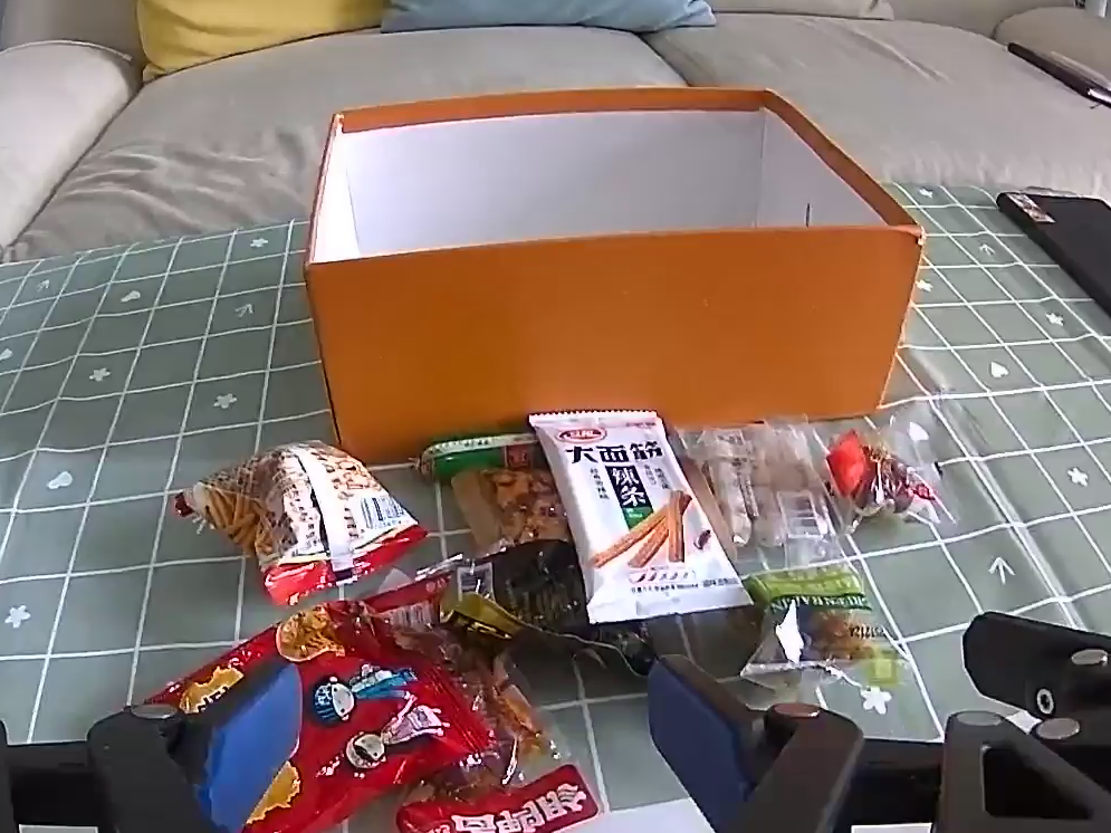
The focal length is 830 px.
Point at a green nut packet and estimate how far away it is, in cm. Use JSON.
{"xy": [816, 623], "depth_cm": 27.8}
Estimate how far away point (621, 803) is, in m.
0.280
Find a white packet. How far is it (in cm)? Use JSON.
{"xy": [632, 517], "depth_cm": 33.3}
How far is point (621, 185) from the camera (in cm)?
53.6
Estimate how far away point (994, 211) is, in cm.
59.6
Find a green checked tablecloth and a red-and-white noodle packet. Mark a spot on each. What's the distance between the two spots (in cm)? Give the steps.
Green checked tablecloth: at (21, 423), depth: about 46.9 cm
Red-and-white noodle packet: at (303, 517), depth: about 33.8 cm
Gap across the image: about 21.9 cm
Depth gap = 46.9 - 33.8 = 13.1 cm
Total distance = sqrt(gap across the image^2 + depth gap^2) = sqrt(21.9^2 + 13.1^2) = 25.5 cm
